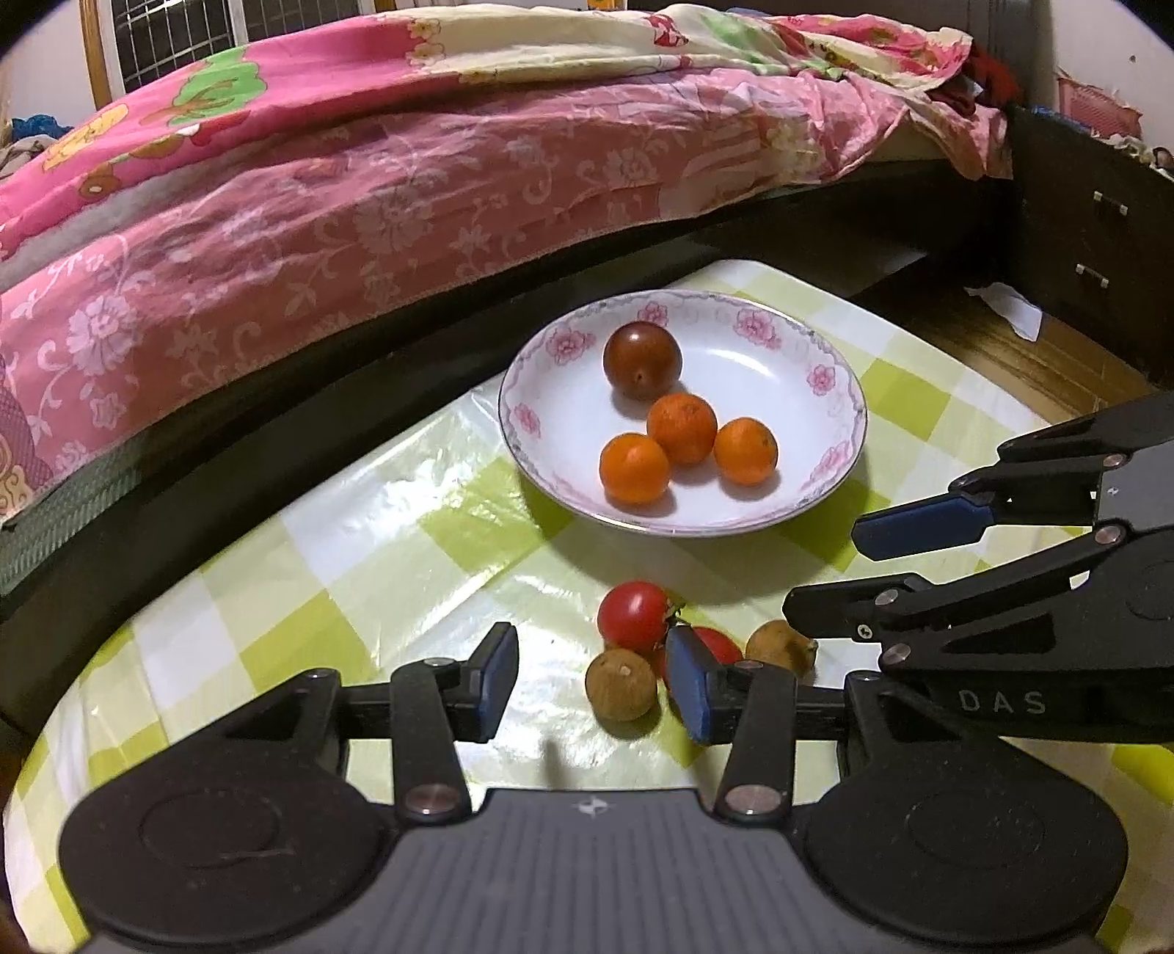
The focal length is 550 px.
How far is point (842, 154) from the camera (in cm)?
42.1
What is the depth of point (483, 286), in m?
0.301
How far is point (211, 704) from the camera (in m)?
0.195
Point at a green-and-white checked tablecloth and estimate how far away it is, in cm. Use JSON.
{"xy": [351, 544], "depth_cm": 25.2}
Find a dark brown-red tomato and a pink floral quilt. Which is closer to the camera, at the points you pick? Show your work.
Dark brown-red tomato: at (643, 360), depth ≈ 27.3 cm
Pink floral quilt: at (366, 184), depth ≈ 23.1 cm
Compare the depths: 23.1 < 27.3
Answer: pink floral quilt
